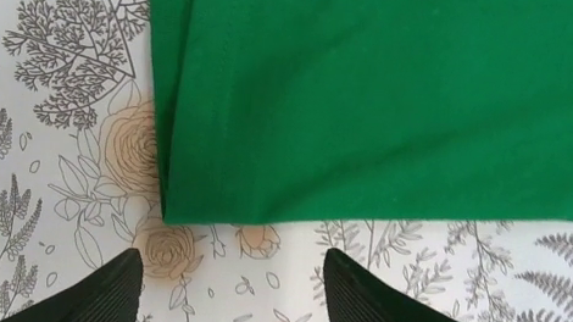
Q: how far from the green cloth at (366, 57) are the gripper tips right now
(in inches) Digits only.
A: 3.7
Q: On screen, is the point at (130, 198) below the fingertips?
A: no
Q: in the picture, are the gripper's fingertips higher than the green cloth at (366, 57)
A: no
